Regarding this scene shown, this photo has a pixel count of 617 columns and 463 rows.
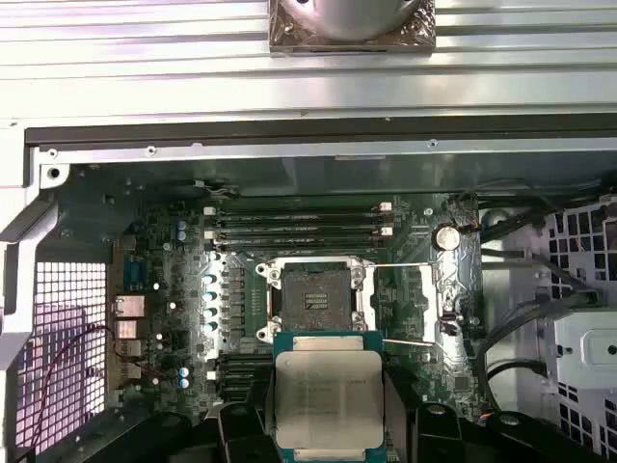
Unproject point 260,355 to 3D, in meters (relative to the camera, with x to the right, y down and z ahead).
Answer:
(-0.038, 0.101, 0.323)

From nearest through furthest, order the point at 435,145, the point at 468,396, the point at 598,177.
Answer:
the point at 435,145, the point at 598,177, the point at 468,396

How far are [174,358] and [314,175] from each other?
0.648 ft

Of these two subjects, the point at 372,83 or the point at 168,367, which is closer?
the point at 372,83

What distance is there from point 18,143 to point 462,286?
1.058ft

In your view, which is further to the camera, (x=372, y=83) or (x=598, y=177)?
(x=598, y=177)

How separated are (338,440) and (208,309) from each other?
19.7cm

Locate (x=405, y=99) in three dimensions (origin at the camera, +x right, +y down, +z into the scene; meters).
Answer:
(0.050, -0.068, 0.190)

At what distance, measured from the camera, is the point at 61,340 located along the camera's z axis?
0.794 feet

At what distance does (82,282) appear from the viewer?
0.27 meters

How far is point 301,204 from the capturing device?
13.14 inches

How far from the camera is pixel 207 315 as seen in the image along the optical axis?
322mm

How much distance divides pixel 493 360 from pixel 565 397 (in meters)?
0.06

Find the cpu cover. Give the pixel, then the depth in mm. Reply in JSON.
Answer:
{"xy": [414, 301], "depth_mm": 327}

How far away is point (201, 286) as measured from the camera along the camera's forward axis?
0.33 meters

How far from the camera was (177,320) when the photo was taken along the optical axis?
32.9 centimetres

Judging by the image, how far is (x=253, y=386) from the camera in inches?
5.43

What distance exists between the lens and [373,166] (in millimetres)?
252
